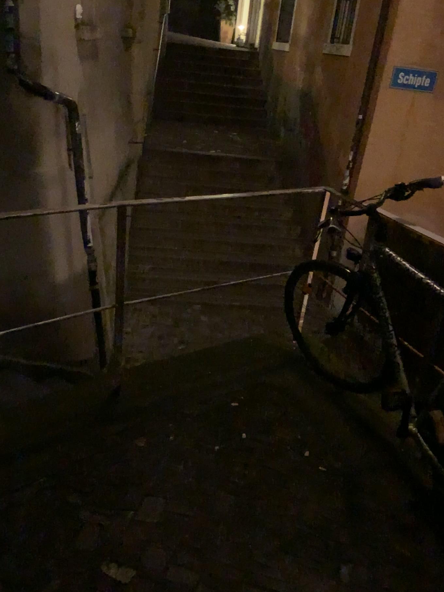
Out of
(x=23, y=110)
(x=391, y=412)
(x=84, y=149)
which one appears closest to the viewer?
(x=391, y=412)

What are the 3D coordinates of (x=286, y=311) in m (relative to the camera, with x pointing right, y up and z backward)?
(0.33, -0.08, -2.72)

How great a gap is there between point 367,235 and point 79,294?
2611 mm

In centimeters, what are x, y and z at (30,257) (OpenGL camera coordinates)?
(-133, 27, -362)

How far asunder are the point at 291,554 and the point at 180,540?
1.20 feet

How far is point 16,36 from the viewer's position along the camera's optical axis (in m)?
2.95

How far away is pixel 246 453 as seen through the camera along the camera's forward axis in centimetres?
213

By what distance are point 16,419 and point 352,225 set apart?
169 centimetres

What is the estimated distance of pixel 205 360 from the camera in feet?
9.00

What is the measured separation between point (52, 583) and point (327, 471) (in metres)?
1.09

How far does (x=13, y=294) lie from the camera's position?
368 centimetres

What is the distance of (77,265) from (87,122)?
43.4 inches

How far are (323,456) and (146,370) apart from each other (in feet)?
3.12

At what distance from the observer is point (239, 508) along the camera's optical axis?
1.86 meters

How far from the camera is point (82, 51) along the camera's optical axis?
3847 mm

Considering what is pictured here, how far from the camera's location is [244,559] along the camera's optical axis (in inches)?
66.1

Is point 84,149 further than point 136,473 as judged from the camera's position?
Yes

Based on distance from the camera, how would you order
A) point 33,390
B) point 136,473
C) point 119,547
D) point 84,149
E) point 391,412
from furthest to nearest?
point 84,149 → point 33,390 → point 391,412 → point 136,473 → point 119,547

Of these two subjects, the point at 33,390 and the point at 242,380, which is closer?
the point at 242,380

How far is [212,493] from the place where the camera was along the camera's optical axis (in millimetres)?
1908

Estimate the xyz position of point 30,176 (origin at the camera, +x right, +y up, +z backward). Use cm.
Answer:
(-124, 77, -336)

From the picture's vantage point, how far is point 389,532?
185 centimetres

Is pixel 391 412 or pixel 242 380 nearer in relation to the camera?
pixel 391 412
